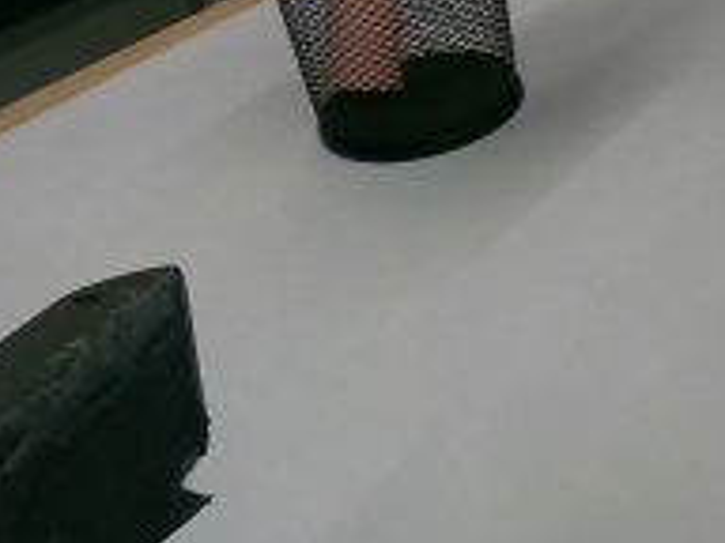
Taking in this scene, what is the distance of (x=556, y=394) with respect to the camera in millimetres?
195

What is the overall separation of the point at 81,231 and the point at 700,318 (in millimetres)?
233

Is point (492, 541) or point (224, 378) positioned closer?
point (492, 541)

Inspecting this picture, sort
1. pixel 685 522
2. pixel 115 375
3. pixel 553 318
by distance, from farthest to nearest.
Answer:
pixel 553 318 > pixel 685 522 > pixel 115 375

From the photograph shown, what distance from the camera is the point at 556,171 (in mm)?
279

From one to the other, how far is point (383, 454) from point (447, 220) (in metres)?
0.10

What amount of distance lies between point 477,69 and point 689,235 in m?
0.12

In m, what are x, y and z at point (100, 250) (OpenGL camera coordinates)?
(-0.092, 0.007, -0.318)

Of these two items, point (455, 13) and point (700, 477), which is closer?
point (700, 477)

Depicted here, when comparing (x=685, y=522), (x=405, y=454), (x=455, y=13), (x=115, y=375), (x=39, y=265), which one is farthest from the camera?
(x=39, y=265)

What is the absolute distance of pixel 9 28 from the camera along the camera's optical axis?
1732 millimetres

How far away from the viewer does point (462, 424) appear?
19.6 cm

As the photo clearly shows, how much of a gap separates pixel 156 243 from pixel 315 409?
12.1cm

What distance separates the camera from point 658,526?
15.7 cm

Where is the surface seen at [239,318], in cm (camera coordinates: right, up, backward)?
(-3.6, -1.5, -25.9)

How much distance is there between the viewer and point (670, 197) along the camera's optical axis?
0.25 m

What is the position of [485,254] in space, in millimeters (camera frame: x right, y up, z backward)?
(38, 5, -251)

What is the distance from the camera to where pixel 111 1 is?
1.84 metres

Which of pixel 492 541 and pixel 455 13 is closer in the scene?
pixel 492 541

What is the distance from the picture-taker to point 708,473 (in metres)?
0.16

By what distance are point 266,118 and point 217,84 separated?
0.198ft

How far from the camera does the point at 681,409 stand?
0.18m

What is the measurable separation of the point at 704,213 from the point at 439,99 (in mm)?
114
